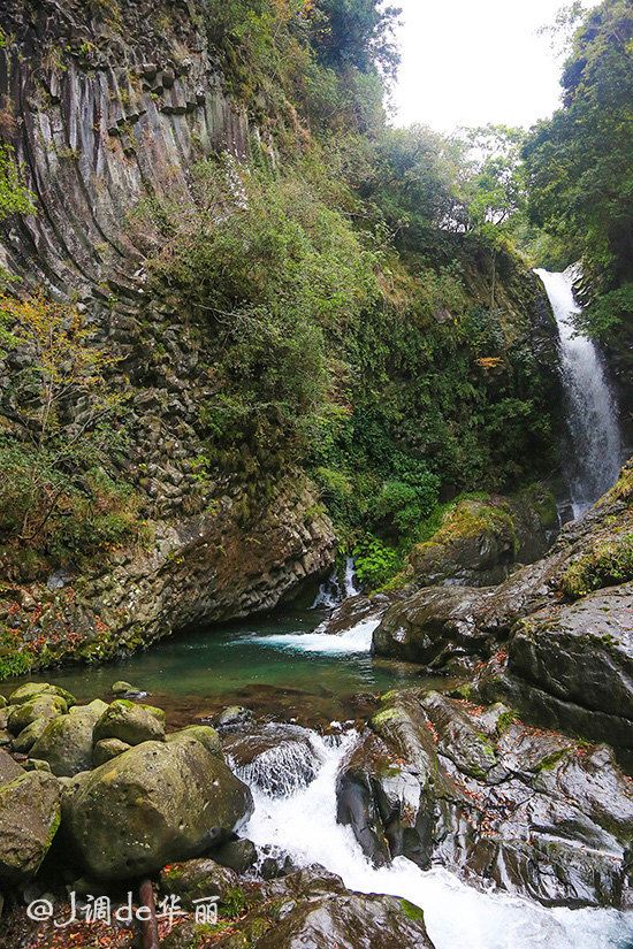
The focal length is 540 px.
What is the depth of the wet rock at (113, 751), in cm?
466.4
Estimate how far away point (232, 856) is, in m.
4.498
